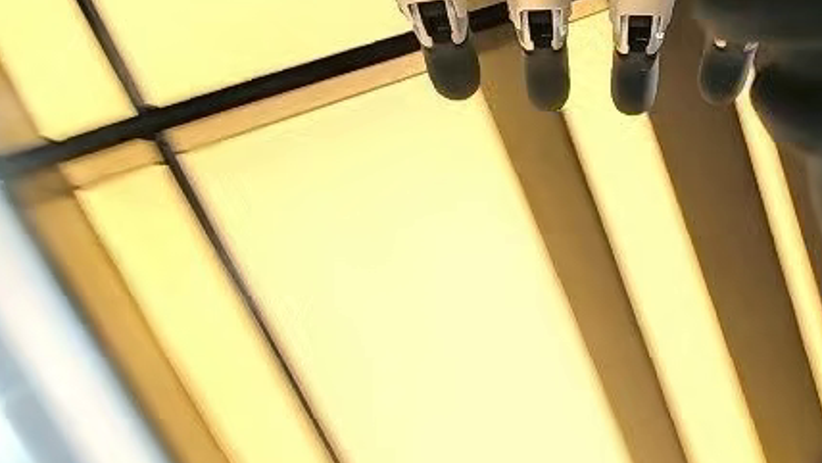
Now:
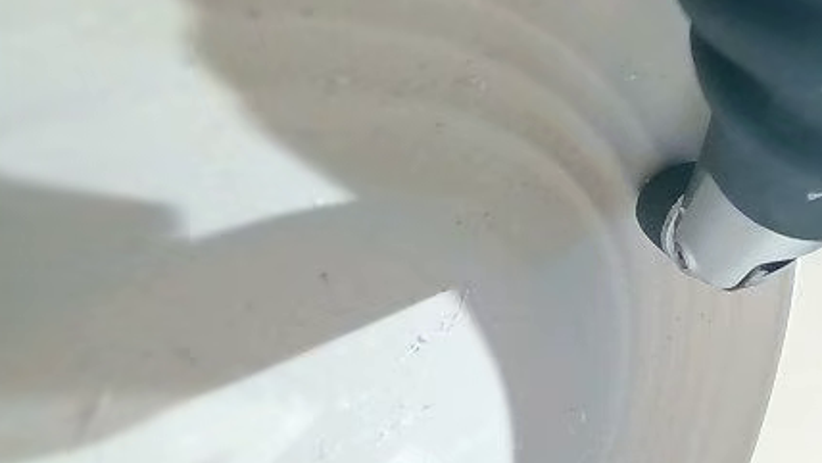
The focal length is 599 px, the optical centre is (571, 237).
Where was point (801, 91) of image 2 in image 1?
moved
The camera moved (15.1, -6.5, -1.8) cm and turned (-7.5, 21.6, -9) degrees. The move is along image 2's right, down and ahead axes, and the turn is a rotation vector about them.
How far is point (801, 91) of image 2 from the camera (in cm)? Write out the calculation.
In image 1: it moved, so can't triangulate
Depth by eye ≈ 10.7 cm
